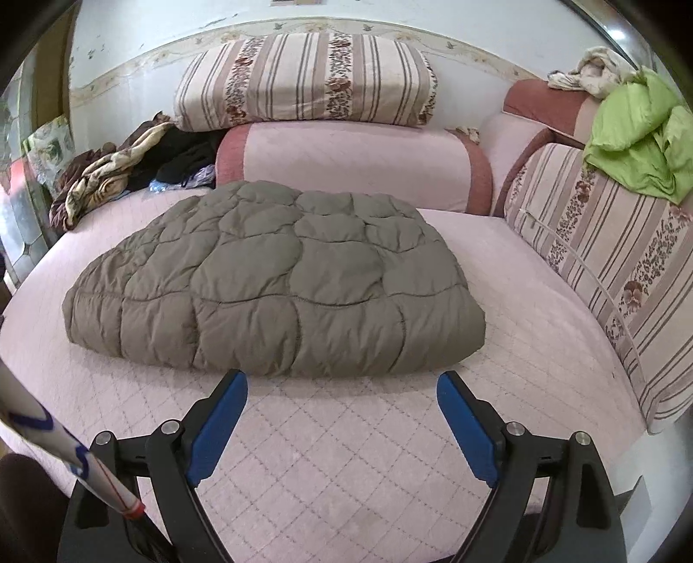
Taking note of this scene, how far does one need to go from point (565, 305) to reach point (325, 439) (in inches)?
20.49

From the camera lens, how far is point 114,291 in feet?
0.719

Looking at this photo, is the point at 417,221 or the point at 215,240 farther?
the point at 417,221

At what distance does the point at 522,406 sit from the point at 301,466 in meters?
0.259

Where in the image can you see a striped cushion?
[607,260]

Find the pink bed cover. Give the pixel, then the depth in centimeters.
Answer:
(347,451), 21.6 centimeters

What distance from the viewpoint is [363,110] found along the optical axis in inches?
23.30

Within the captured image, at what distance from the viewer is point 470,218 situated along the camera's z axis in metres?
0.665

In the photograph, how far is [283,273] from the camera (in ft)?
0.827

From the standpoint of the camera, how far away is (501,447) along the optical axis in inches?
2.41

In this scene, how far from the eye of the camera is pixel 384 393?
0.266 metres

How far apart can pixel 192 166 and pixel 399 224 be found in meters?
0.671

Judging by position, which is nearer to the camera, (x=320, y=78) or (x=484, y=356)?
(x=484, y=356)

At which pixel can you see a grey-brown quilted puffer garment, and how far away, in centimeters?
(277, 282), 24.5 centimeters

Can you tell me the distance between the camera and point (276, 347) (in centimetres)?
22.8

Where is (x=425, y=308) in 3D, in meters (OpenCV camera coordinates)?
(0.082, 0.010, 0.255)

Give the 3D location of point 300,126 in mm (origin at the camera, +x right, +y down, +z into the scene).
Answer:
(-112, -463, 606)

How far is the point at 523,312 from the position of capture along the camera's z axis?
380 millimetres

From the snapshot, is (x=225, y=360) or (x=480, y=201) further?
(x=480, y=201)

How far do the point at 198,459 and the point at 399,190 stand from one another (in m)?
0.718

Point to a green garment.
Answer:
[641,139]
